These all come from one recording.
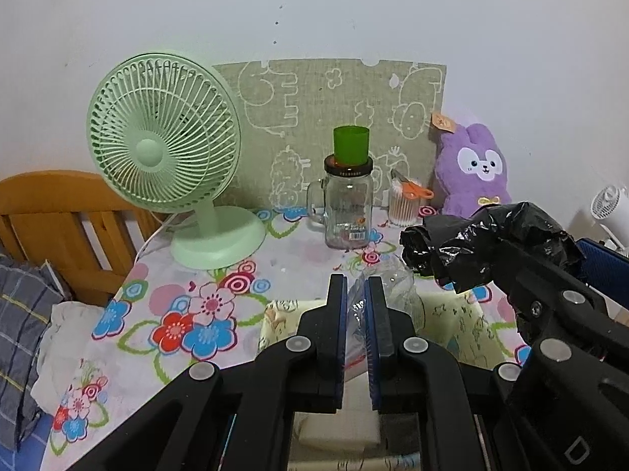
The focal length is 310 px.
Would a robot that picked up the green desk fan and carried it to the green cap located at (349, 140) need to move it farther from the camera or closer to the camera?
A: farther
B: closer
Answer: A
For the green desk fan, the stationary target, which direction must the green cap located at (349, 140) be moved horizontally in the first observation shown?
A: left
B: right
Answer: A
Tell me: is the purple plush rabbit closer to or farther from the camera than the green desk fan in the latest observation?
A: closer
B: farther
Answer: B
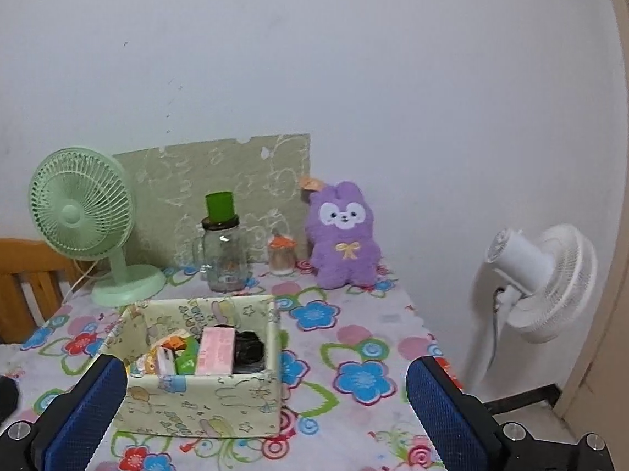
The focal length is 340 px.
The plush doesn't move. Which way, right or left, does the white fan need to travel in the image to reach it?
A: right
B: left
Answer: B
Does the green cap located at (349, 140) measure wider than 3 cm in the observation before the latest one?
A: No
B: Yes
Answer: B
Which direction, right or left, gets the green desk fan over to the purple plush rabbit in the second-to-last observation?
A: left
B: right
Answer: B
